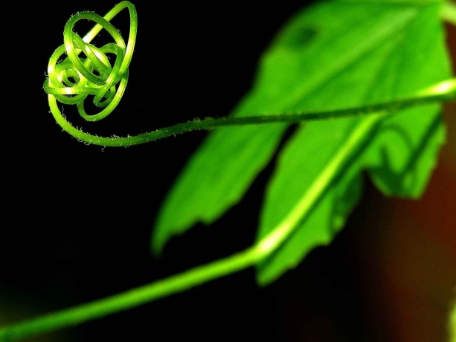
the spiral tendril loop at x=92, y=64–the green leaf at x=382, y=151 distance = 0.042 meters.
the green leaf at x=382, y=151 range from camera = 0.148 meters.
the spiral tendril loop depth value = 0.132 meters.
